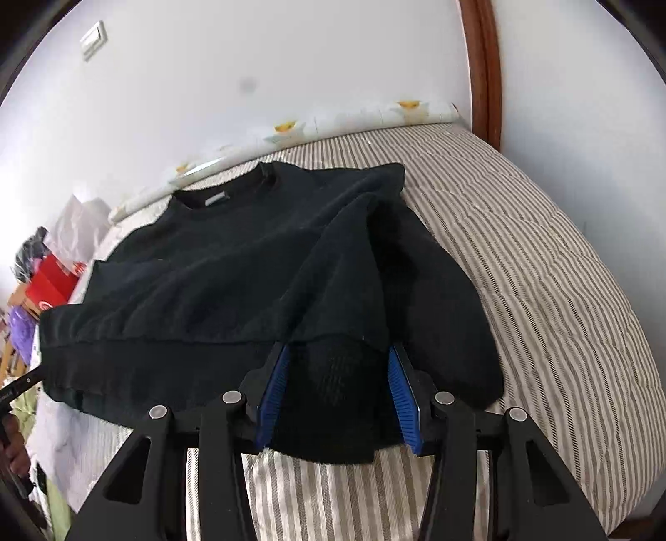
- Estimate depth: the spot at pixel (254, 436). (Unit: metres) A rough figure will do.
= 0.06
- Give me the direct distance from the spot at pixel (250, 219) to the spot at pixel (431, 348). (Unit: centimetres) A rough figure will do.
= 24
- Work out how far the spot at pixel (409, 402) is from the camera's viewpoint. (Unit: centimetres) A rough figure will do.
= 8
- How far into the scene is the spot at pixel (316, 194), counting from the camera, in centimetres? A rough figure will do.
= 27
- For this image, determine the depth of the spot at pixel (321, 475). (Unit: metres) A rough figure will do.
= 0.12
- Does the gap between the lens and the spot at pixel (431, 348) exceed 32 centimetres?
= No.
